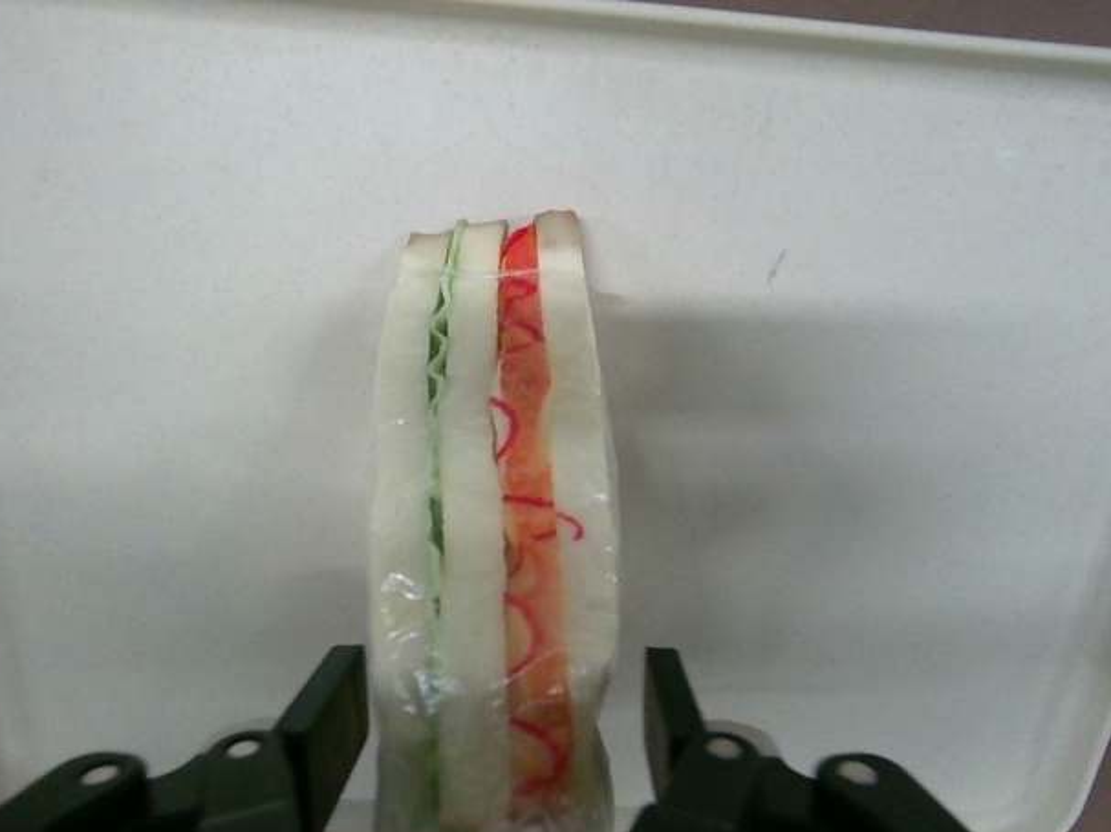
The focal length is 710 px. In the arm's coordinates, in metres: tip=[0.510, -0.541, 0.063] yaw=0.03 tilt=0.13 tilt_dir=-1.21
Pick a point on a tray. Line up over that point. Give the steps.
Tray: at (862, 236)
Where the gripper would land: (508, 675)
Offset right in the image: about 0.100 m
Offset up in the image: about 0.096 m
Image right, in the arm's axes = (cos(yaw), sin(yaw)) = (cos(0.03), sin(0.03)) = (1.000, 0.030)
Image up, in the arm's axes = (-sin(yaw), cos(yaw)) = (-0.030, 1.000)
Move = offset right * image right + offset up * image up = 0.100 * (1.000, 0.030) + 0.096 * (-0.030, 1.000) = (0.097, 0.099) m
New position = tip + move = (0.510, -0.541) + (0.097, 0.099) = (0.607, -0.442) m
Length of the move = sqrt(0.097^2 + 0.099^2) = 0.139 m
Lined up before the move (within 0.02 m)? 0.139 >= 0.02, so no
